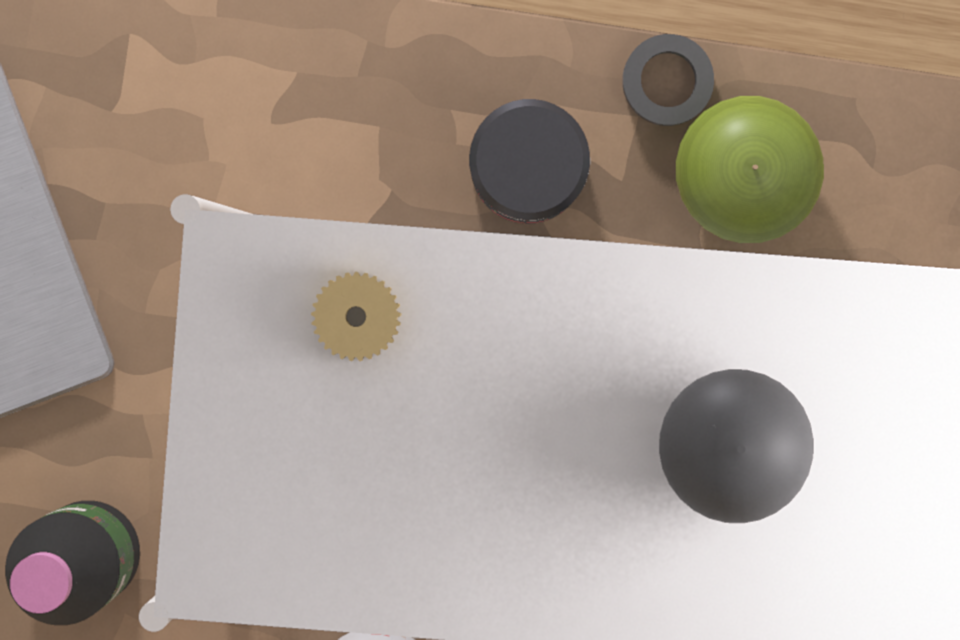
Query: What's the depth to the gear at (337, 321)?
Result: 1.63 m
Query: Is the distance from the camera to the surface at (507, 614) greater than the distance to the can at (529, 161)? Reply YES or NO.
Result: NO
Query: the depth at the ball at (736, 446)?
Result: 1.58 m
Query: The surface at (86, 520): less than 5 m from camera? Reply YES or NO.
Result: YES
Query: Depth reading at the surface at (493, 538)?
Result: 1.64 m
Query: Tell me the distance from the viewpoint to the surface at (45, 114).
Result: 2.15 m
